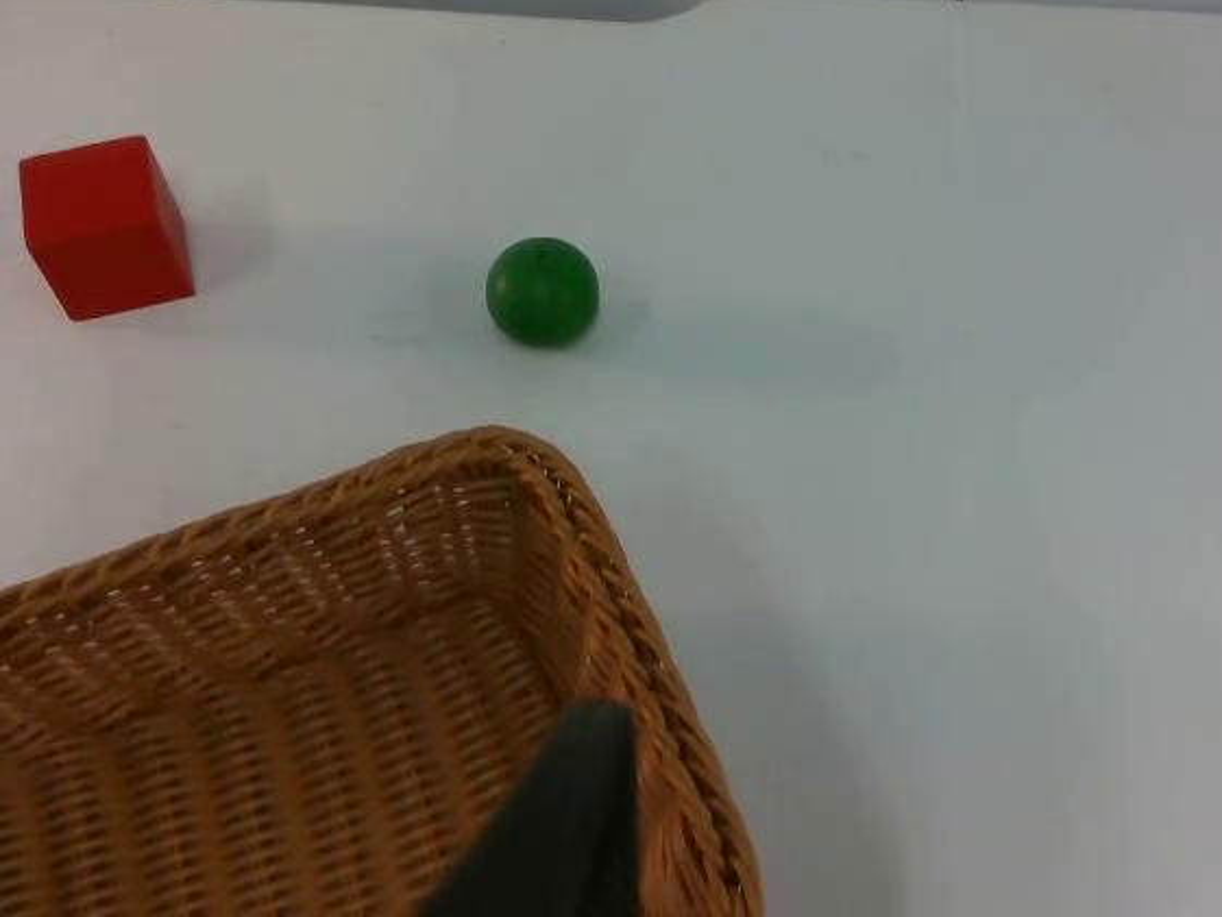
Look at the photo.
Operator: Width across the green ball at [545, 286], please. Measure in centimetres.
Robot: 4.3 cm
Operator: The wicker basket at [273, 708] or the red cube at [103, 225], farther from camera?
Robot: The red cube
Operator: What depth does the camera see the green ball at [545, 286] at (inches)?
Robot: 20.3 in
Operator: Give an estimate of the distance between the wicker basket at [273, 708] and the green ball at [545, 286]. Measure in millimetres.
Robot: 185 mm
